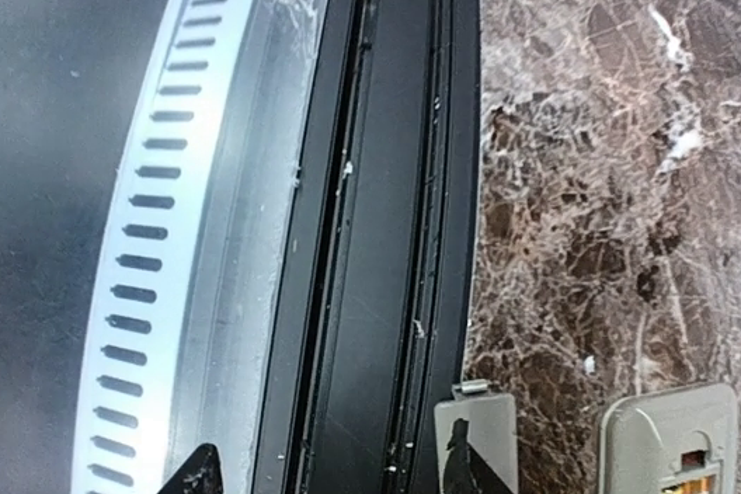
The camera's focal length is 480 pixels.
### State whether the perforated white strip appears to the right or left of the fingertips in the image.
Left

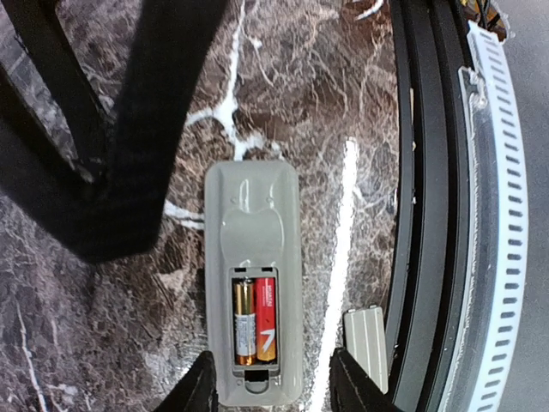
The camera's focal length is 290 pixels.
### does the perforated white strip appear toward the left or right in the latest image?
Right

